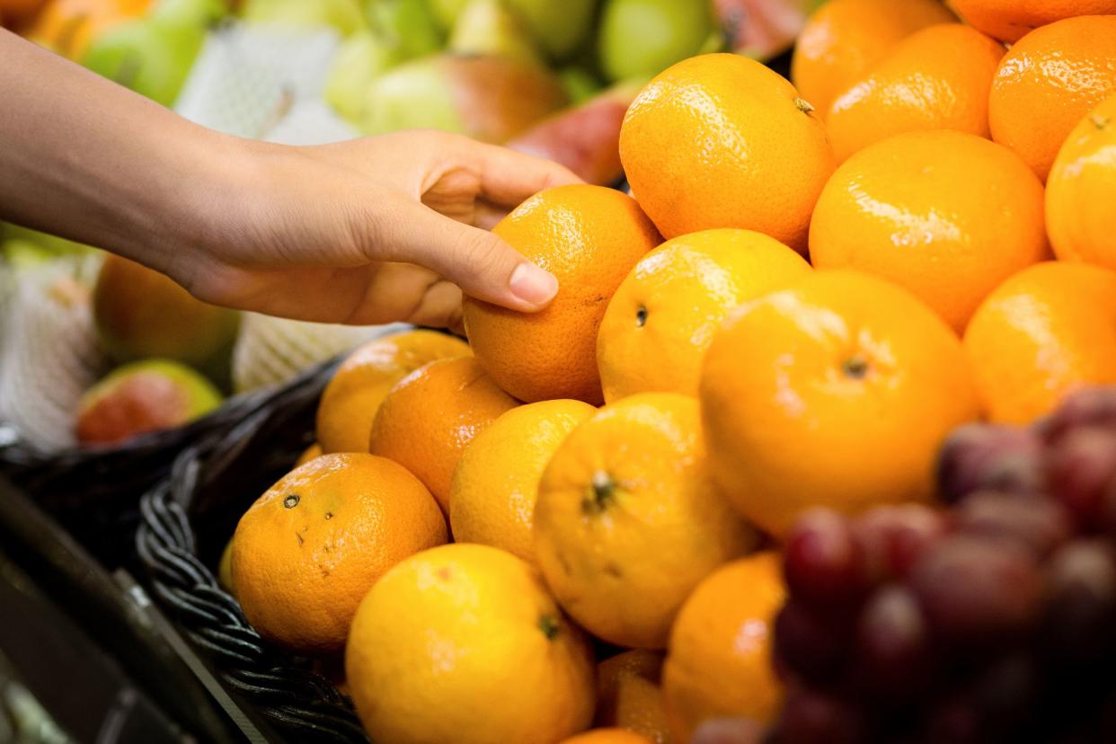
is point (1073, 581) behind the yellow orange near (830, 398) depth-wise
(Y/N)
N.

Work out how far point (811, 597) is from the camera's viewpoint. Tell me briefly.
Point (811, 597) is at a depth of 350 millimeters.

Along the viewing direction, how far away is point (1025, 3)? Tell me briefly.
The distance from the camera to point (1025, 3) is 527 millimeters.

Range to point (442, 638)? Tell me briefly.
The depth of point (442, 638) is 430 millimeters.

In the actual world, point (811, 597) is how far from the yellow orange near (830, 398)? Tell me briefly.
Point (811, 597) and the yellow orange near (830, 398) are 66 millimeters apart.

